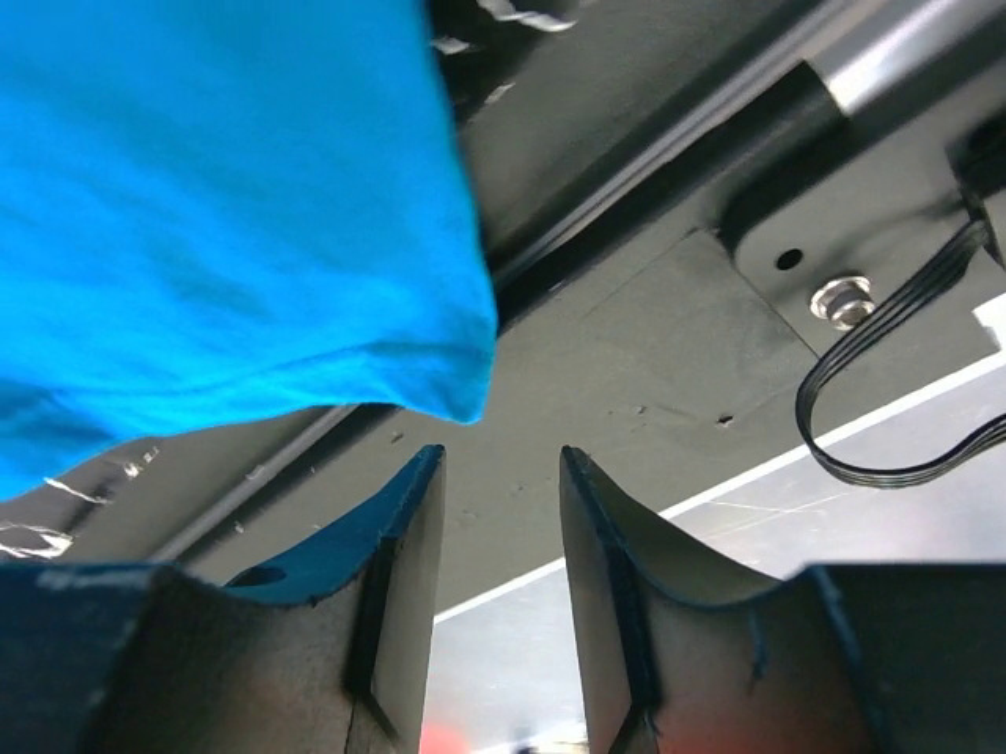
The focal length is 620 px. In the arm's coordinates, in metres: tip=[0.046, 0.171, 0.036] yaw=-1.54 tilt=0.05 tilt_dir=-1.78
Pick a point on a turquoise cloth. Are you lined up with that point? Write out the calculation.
Turquoise cloth: at (239, 234)
Going straight down, the gripper lands at: (497, 383)
Gap right in the picture: about -0.053 m
Gap up in the picture: about 0.049 m
Picture right, in the arm's axes = (cos(yaw), sin(yaw)) = (cos(-1.54), sin(-1.54)) = (0.031, -1.000)
Picture up, in the arm's axes = (-sin(yaw), cos(yaw)) = (1.000, 0.031)
Move = gap right * picture right + gap up * picture up = -0.053 * (0.031, -1.000) + 0.049 * (1.000, 0.031) = (0.047, 0.055) m
New position = tip + move = (0.046, 0.171) + (0.047, 0.055) = (0.093, 0.226) m
Distance to move = sqrt(0.047^2 + 0.055^2) = 0.072 m
Lined up (within 0.02 m)? 0.072 >= 0.02, so no
